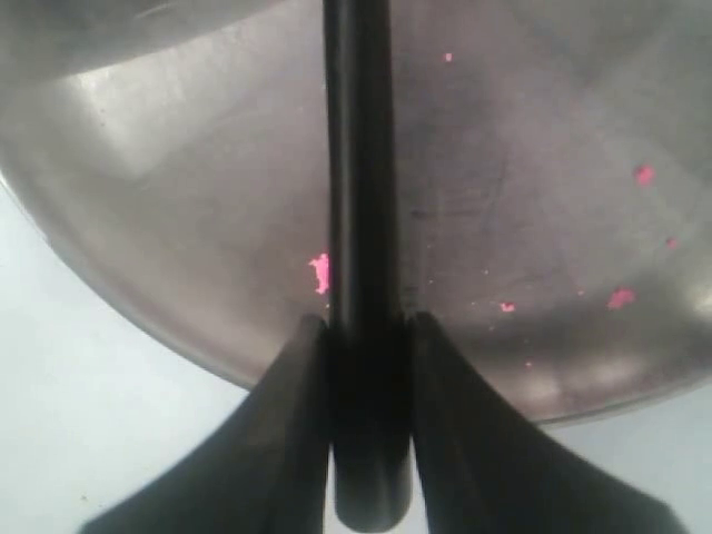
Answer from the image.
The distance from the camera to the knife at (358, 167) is 12.3 cm.
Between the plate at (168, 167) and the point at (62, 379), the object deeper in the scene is the point at (62, 379).
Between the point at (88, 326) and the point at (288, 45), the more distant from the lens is the point at (88, 326).
